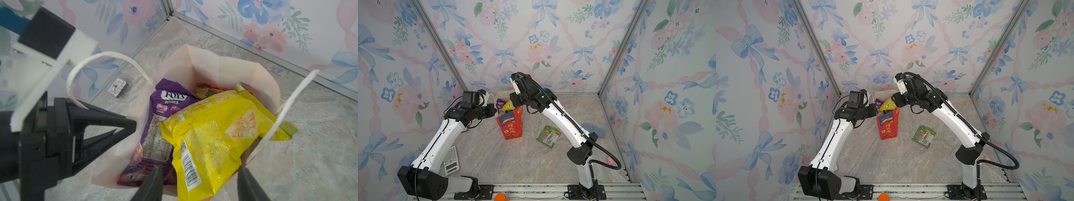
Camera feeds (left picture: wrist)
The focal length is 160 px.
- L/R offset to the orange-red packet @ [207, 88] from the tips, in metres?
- Right: 0.02 m
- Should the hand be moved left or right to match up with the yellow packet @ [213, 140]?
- Right
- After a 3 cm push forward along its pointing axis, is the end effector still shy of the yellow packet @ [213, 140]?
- Yes
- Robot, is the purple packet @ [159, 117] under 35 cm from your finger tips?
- Yes
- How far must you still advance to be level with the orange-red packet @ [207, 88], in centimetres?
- Approximately 22 cm
